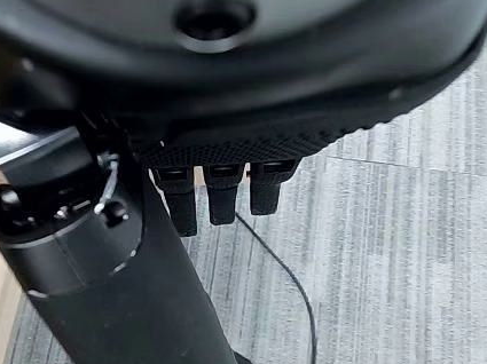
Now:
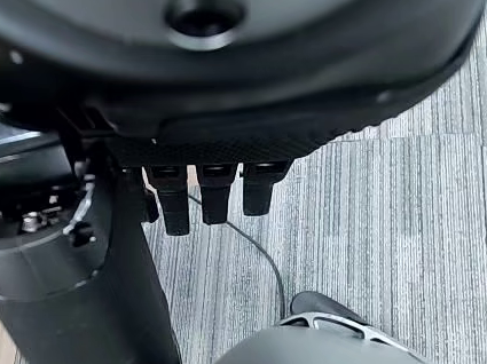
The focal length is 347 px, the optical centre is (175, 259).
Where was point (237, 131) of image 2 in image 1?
on the gripper
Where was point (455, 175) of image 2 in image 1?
[481, 214]
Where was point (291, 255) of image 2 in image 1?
[336, 269]
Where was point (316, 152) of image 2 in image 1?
[364, 170]
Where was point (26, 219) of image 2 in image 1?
moved
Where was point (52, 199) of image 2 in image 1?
moved
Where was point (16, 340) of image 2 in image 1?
on the gripper
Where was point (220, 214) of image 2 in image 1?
moved
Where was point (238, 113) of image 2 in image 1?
on the gripper
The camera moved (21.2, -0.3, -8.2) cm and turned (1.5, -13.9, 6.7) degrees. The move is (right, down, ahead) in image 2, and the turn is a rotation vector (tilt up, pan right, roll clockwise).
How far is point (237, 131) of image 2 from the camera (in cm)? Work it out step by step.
Match in image 1: it moves with the camera, so can't triangulate
Depth by eye ~ 5.9 cm
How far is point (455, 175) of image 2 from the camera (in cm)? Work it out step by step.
Match in image 1: (481, 214)
Lens distortion: small
With the camera's turn undone = (481, 214) rotated by (-1.5, 13.9, -6.7) degrees = (663, 159)
Disparity in x = 663 - 455 = 208 px
Pixels from centre = 663 - 175 = 488 px
Depth = (focal length * move right - pixels from centre * move ahead) / disparity = (347 * 21.2 - 488 * (-8.2)) / 208 = (7356.4 - (-4001.6)) / 208 = 11358 / 208 = 54.6 cm
